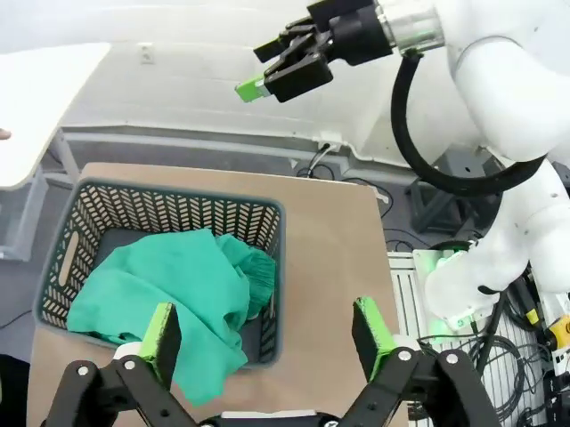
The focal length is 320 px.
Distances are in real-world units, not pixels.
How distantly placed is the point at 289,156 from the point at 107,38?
121.5 centimetres

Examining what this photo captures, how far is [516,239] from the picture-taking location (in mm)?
461

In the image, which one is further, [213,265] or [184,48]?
[184,48]

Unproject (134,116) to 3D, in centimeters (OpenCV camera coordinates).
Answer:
(-86.6, -57.5, 168.1)

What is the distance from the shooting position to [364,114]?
169.9 cm

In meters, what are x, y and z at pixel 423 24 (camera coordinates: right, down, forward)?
(0.132, -0.181, 0.249)

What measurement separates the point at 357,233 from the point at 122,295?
0.420 metres

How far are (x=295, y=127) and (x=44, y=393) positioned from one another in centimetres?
171.6

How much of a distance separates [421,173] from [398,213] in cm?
151.5

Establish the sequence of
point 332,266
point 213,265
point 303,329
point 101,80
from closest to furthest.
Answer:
1. point 213,265
2. point 303,329
3. point 332,266
4. point 101,80

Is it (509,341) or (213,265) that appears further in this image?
(509,341)

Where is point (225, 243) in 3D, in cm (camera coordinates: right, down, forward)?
(-6.5, 3.2, 35.6)

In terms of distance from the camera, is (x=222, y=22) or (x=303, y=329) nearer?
(x=303, y=329)

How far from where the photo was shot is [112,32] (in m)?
1.197

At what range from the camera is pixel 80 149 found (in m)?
1.672

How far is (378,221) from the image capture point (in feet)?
1.987

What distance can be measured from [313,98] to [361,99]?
0.259 meters

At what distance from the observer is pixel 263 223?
0.473 meters

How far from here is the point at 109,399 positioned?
0.080m

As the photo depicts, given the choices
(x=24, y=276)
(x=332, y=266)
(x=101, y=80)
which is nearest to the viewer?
(x=332, y=266)

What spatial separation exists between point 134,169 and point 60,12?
124.7 centimetres

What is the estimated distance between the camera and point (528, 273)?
74.7 cm

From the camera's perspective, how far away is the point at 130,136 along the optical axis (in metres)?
1.764
